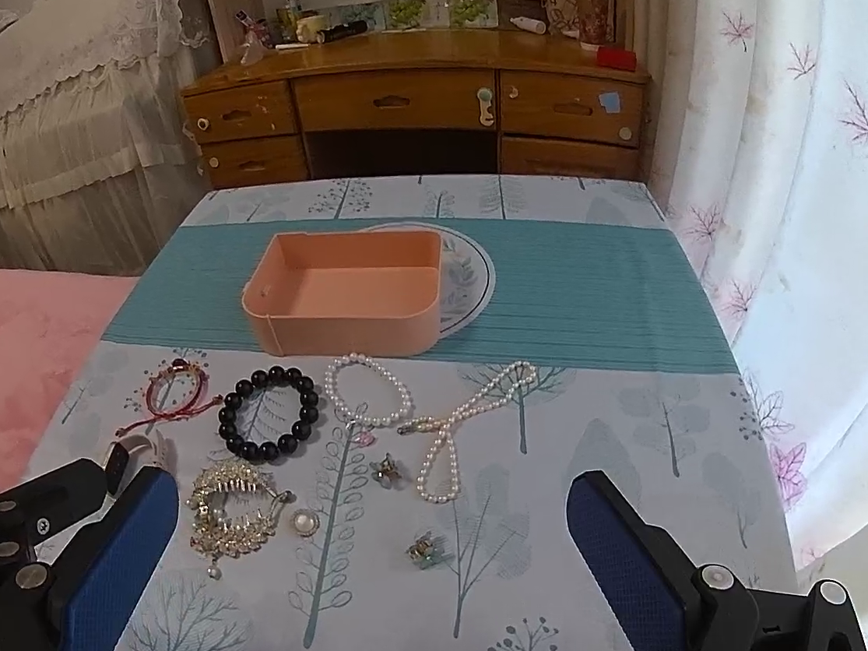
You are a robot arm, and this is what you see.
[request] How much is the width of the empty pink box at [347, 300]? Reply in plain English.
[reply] roughly 19.2 cm
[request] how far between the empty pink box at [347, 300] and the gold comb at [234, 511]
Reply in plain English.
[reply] Roughly 23.6 cm.
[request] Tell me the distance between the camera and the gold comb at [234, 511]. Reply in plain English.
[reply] I'd say 33.0 cm.
